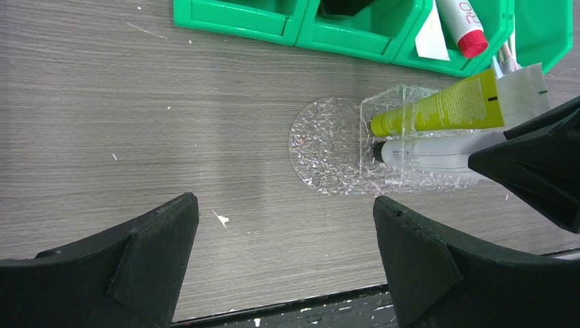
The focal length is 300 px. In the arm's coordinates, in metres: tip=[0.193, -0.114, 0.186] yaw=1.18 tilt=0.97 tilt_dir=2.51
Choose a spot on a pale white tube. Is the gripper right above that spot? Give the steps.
Pale white tube: at (438, 155)
Going straight down, the gripper lands at: (233, 191)
Offset right in the image ~ 0.167 m
Offset up in the image ~ 0.034 m
Image right, in the arm's axes = (cos(yaw), sin(yaw)) = (cos(1.18), sin(1.18)) = (0.381, 0.925)
Image up, in the arm's axes = (-sin(yaw), cos(yaw)) = (-0.925, 0.381)
Move = offset right * image right + offset up * image up = 0.167 * (0.381, 0.925) + 0.034 * (-0.925, 0.381) = (0.032, 0.167) m
Goal = tip + move = (0.193, -0.114) + (0.032, 0.167) = (0.225, 0.053) m
Distance to move = sqrt(0.032**2 + 0.167**2) = 0.170 m
Lined up (within 0.02 m)? 0.170 >= 0.02, so no
